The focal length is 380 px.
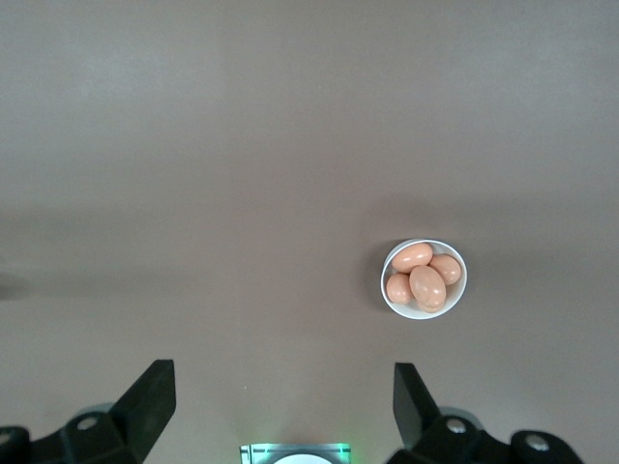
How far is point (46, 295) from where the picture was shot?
1.909 feet

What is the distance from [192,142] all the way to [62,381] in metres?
0.469

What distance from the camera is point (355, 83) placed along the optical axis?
0.491m

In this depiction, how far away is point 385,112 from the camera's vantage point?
1.644ft

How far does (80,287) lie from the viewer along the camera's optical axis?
1.895 ft

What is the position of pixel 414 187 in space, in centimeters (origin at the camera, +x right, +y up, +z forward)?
(14.5, 6.6, 52.8)

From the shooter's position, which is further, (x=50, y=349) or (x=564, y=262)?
(x=50, y=349)

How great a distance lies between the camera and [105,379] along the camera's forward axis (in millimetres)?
624

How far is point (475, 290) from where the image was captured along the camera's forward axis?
0.571 m

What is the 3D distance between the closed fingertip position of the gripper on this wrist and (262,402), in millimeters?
528

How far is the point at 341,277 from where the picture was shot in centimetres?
56.8

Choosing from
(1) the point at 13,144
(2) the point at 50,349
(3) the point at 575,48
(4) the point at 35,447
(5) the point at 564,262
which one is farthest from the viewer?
(2) the point at 50,349

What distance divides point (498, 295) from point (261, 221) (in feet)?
1.243

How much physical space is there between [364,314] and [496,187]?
0.270 m

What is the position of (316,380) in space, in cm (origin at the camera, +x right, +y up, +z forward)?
(0.8, -24.4, 62.0)

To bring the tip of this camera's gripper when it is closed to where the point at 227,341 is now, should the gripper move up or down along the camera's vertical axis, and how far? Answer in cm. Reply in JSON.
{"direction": "down", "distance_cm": 11.5}

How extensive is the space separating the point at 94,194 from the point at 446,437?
0.571 metres

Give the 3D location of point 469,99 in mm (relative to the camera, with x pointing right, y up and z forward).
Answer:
(210, 179, 495)

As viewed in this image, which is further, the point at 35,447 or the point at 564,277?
the point at 564,277

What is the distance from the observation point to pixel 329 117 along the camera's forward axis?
0.503m

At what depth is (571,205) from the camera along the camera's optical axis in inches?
20.99

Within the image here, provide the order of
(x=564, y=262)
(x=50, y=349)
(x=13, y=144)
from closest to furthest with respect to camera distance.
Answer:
(x=13, y=144)
(x=564, y=262)
(x=50, y=349)

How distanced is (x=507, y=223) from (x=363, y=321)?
0.849 ft

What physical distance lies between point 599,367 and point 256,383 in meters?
0.563

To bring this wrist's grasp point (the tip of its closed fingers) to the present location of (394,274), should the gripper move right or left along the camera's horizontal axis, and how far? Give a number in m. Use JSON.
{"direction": "right", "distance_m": 0.129}

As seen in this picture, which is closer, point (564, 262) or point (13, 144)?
point (13, 144)

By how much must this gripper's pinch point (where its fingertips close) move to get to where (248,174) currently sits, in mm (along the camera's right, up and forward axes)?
(-79, 143, 362)
